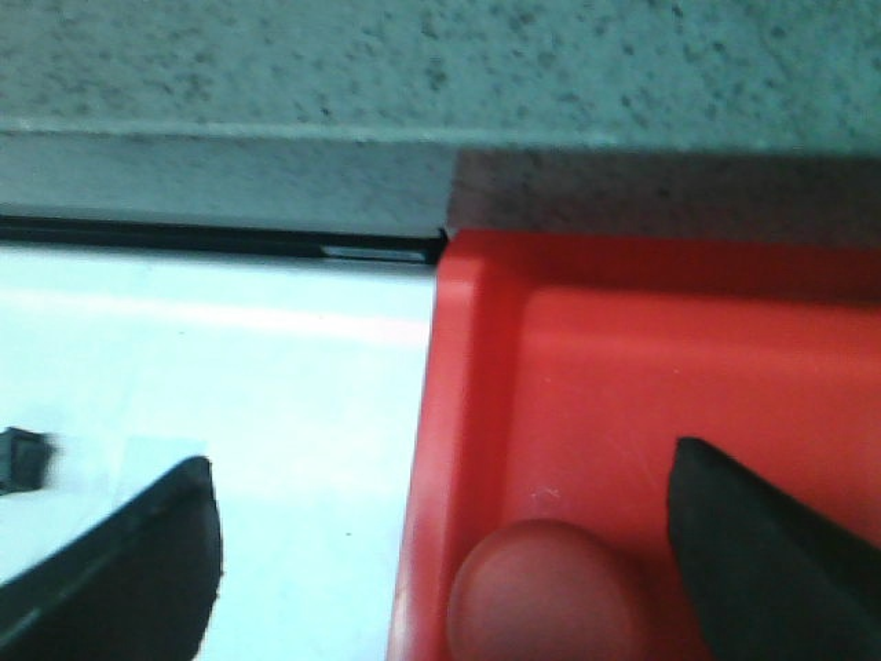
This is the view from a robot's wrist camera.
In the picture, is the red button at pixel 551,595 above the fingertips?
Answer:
no
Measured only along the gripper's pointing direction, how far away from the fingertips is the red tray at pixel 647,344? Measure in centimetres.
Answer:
10.4 centimetres
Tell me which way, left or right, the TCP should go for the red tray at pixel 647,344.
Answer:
right
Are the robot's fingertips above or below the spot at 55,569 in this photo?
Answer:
above
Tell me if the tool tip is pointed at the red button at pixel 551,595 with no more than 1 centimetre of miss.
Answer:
no
